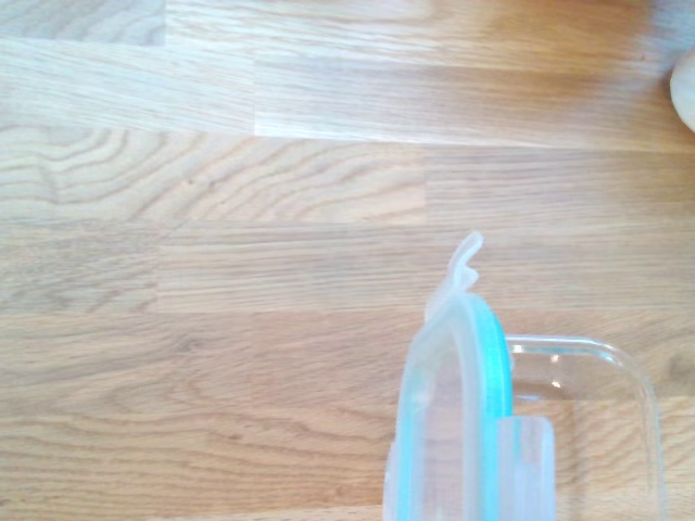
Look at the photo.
- From the camera's point of view, is the spot at (x=312, y=176) more than 300 millimetres away?
- Yep
- What's the as-the-crow-flies distance from the spot at (x=653, y=417) to the spot at (x=330, y=280)?
- 203 millimetres
- Is the spot at (x=653, y=417) more distant from the camera than 900 millimetres?
- Nope
- Tell me the distance from the camera to the spot at (x=330, y=280).
- 362 millimetres
- How far away does the spot at (x=513, y=335) sit from the point where this was shot?
- 375 millimetres
